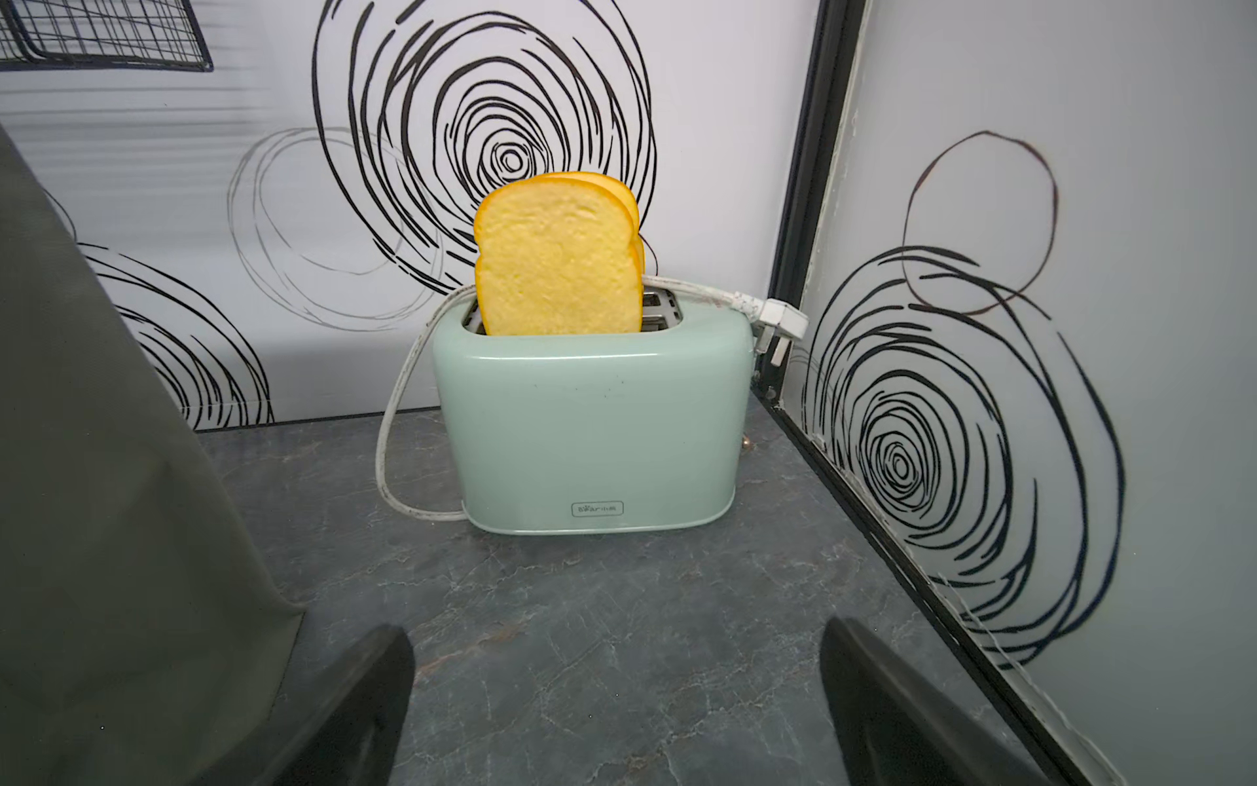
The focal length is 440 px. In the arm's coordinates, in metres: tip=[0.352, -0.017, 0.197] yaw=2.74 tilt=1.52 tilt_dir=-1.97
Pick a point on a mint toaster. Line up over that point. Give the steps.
Mint toaster: at (591, 422)
Where the gripper would land: below the image
Error right in the image ≈ -0.019 m
Error up in the image ≈ 0.186 m
Image right, in the arm's axes = (cos(yaw), sin(yaw)) = (cos(2.74), sin(2.74)) = (-0.920, 0.391)
Image up, in the arm's axes = (-sin(yaw), cos(yaw)) = (-0.391, -0.920)
Move = error right × image right + error up × image up = -0.019 × (-0.920, 0.391) + 0.186 × (-0.391, -0.920) = (-0.055, -0.179) m
Target = tip + move = (0.352, -0.017) + (-0.055, -0.179) = (0.297, -0.196) m
Length of the move = √((-0.055)² + (-0.179)²) = 0.187 m
Lined up before moving (within 0.02 m)? 0.187 ≥ 0.02, so no
